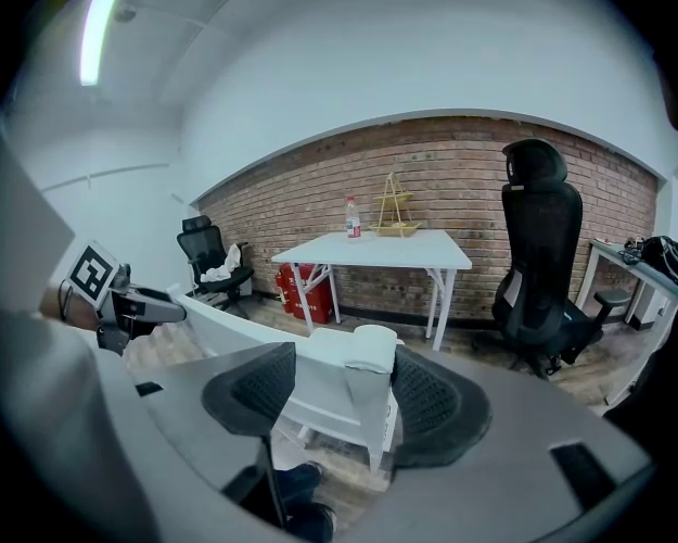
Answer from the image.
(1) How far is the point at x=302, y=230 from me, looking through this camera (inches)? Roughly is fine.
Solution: 52 inches.
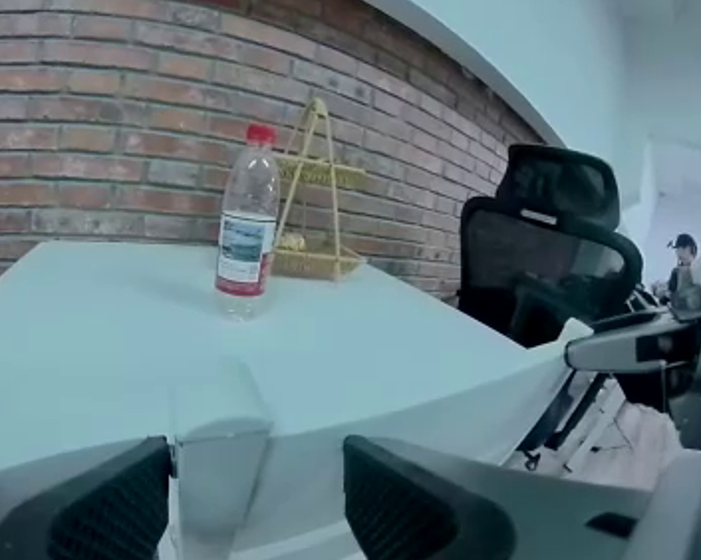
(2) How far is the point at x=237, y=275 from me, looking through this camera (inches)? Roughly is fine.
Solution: 12 inches.
